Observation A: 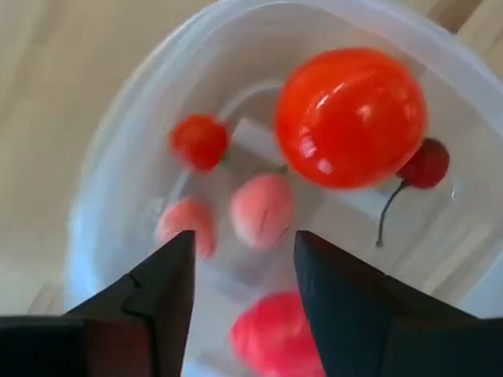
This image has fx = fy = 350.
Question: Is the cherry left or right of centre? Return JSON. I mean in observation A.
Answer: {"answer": "right"}

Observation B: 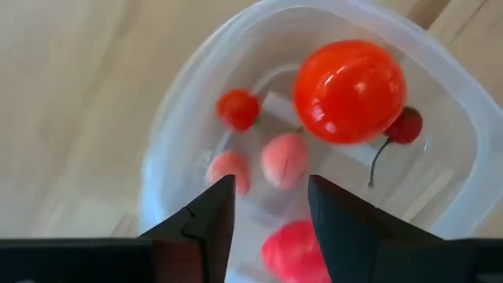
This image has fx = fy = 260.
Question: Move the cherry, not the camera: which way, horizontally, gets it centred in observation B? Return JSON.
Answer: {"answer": "left"}

